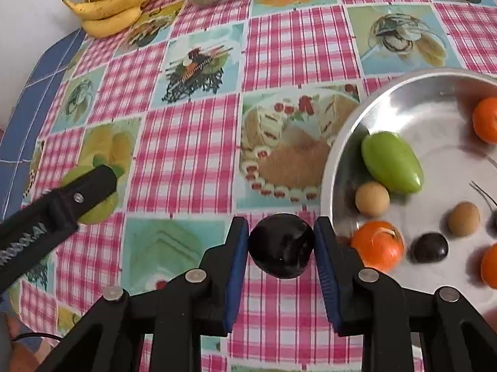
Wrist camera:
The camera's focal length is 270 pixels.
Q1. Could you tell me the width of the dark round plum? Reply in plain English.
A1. The width of the dark round plum is 2.8 centimetres.

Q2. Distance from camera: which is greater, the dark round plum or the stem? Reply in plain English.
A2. Of the pair the dark round plum and the stem, the one farther out is the stem.

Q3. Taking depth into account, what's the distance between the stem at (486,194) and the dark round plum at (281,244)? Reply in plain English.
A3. The direct distance between the stem and the dark round plum works out to 18.3 centimetres.

